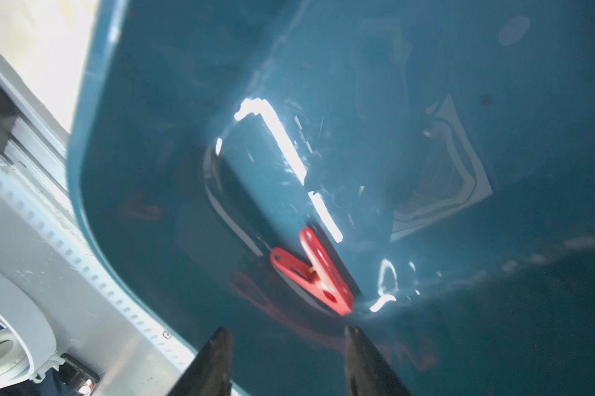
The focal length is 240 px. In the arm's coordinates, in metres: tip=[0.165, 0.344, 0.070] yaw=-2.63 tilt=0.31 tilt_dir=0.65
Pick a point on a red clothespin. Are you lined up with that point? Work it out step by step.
Red clothespin: at (317, 277)
Where the gripper would land: (315, 252)
Error right in the picture ~ 0.003 m
Error up in the picture ~ -0.018 m
Picture right, in the arm's axes = (cos(yaw), sin(yaw)) = (cos(-2.63), sin(-2.63)) = (-0.872, -0.490)
Picture up, in the arm's axes = (-sin(yaw), cos(yaw)) = (0.490, -0.872)
Move = error right * picture right + error up * picture up = 0.003 * (-0.872, -0.490) + (-0.018) * (0.490, -0.872) = (-0.011, 0.014) m
Target = tip + move = (0.165, 0.344) + (-0.011, 0.014) = (0.154, 0.358) m
Distance to move = sqrt((-0.011)**2 + 0.014**2) = 0.018 m
Lined up (within 0.02 m)? 0.018 < 0.02, so yes
